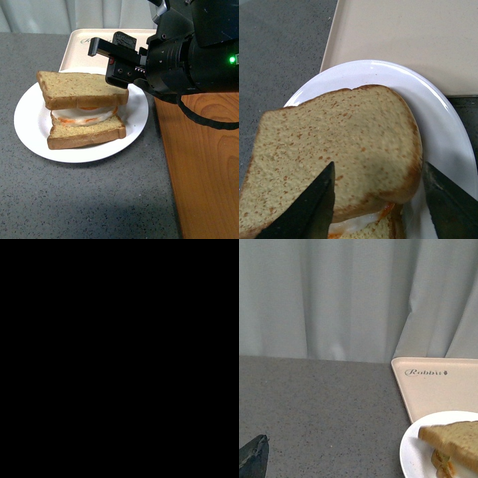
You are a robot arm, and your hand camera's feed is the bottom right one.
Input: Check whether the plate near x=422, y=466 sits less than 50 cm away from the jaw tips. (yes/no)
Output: Yes.
